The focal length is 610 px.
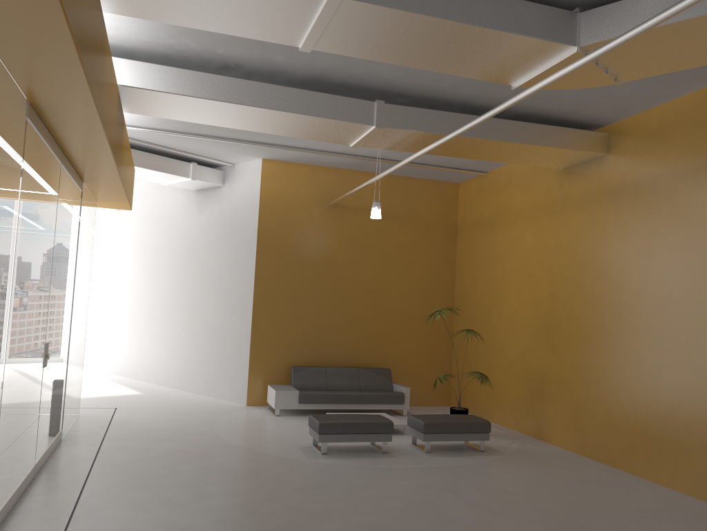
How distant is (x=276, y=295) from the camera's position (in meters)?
11.2

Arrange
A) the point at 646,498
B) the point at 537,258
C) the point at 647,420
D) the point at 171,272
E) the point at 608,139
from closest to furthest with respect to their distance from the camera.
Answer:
the point at 646,498 → the point at 647,420 → the point at 608,139 → the point at 537,258 → the point at 171,272

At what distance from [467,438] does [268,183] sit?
229 inches

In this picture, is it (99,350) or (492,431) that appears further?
(99,350)

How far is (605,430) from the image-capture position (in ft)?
26.1

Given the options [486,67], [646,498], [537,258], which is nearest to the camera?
[486,67]

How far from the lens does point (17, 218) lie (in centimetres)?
462

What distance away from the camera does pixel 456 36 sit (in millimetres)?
5039

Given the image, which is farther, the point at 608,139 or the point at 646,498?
the point at 608,139

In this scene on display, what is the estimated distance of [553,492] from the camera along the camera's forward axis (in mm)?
6508

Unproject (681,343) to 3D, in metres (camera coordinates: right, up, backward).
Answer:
(3.70, -0.88, -6.90)

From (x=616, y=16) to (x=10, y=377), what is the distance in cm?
561

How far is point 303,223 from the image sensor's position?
11466 millimetres

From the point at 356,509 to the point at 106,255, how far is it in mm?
11646

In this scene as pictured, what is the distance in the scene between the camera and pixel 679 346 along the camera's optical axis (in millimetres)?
6934

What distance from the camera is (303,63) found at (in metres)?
6.76

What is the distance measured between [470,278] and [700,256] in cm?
526

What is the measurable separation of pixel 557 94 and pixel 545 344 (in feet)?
12.7

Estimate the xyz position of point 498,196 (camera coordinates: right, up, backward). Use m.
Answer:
(2.60, 1.23, -10.96)

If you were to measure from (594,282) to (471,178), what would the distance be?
13.9ft

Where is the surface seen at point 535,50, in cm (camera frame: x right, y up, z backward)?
(155, 183, -523)

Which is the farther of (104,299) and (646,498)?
(104,299)

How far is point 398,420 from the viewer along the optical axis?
9.52 m
